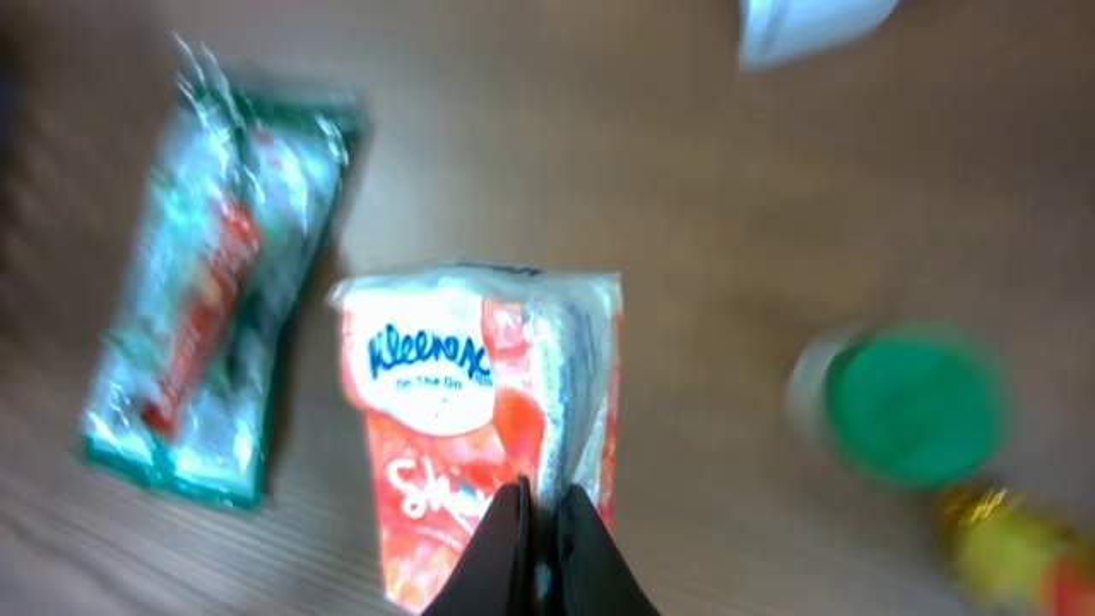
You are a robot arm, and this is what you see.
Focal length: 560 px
At full length, the packet at (260, 137) measures close to 29.2 centimetres.
The image puts the packet at (260, 137) at a depth of 37.8 centimetres.
